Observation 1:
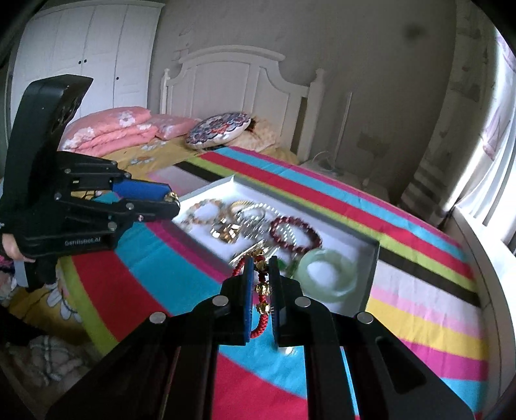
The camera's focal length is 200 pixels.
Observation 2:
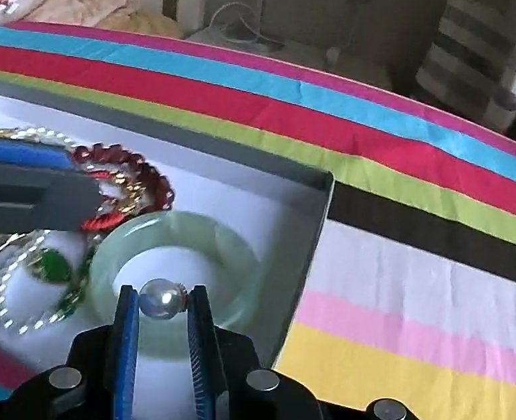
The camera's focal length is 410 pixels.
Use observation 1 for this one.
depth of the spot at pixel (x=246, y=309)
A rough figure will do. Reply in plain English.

That's 8 centimetres.

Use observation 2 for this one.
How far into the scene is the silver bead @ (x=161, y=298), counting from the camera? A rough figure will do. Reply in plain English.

Around 12 centimetres.

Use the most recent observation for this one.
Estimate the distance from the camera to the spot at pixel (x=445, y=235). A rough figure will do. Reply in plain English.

Roughly 27 centimetres from the viewpoint.

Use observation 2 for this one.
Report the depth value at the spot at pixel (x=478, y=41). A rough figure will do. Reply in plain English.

Close to 66 centimetres.

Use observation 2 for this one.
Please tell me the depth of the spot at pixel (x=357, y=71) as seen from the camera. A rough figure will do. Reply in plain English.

It's 94 centimetres away.

